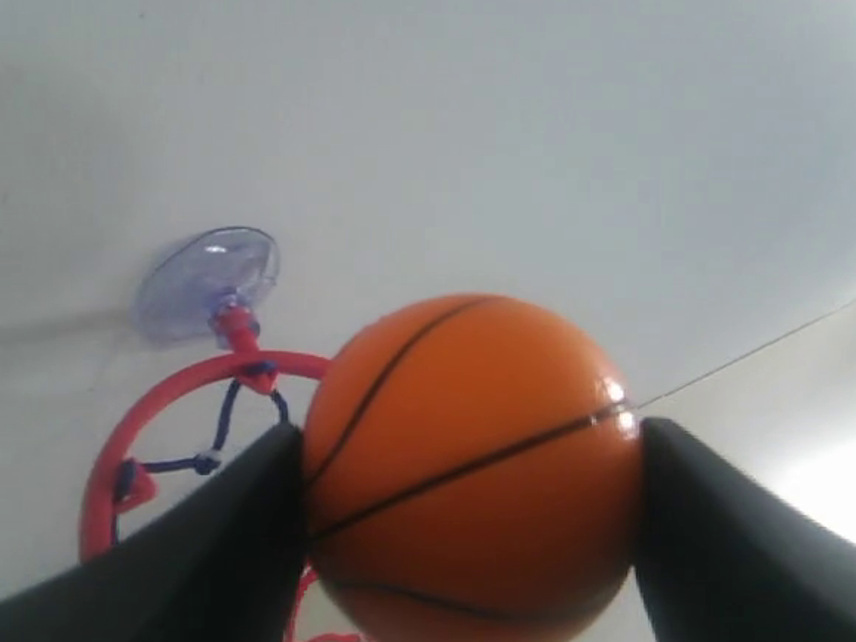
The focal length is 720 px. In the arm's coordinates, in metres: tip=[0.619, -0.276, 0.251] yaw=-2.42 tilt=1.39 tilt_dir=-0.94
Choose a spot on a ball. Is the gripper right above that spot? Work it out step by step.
Ball: pixel (473, 480)
Where the gripper would land: (479, 506)
Offset right in the image ~ -0.009 m
Offset up in the image ~ -0.012 m (measured parallel to the ground, though from here the point appears above the landing spot)
Image right, in the arm's axes = (cos(yaw), sin(yaw)) = (cos(-2.42), sin(-2.42)) = (-0.751, -0.661)
Image up, in the arm's axes = (-sin(yaw), cos(yaw)) = (0.661, -0.751)
Move = offset right * image right + offset up * image up = -0.009 * (-0.751, -0.661) + (-0.012) * (0.661, -0.751) = (-0.001, 0.015) m
New position = tip + move = (0.619, -0.276) + (-0.001, 0.015) = (0.618, -0.261) m
Length of the move = sqrt((-0.001)**2 + 0.015**2) = 0.015 m
Lined up (within 0.02 m)? 0.015 < 0.02, so yes
